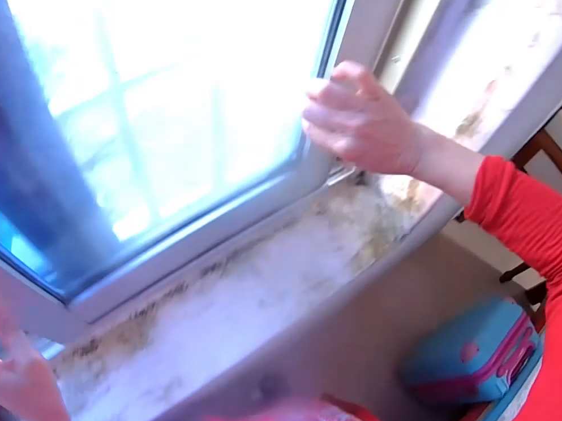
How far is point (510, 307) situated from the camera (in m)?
0.998

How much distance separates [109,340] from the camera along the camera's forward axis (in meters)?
0.389

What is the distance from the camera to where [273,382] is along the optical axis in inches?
44.03

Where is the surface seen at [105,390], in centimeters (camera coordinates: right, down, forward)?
(-22.5, 22.0, 35.5)

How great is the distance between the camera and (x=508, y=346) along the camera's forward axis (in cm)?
81.2

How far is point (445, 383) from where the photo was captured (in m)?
0.913

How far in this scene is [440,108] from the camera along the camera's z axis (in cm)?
38.4

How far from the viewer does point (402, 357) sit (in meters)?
1.073

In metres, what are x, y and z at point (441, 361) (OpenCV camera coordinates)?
(0.508, 0.470, 0.947)

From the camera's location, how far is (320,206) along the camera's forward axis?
535 millimetres

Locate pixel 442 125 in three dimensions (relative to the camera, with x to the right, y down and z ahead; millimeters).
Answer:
(198, -110, 391)

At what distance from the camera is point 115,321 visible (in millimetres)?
397
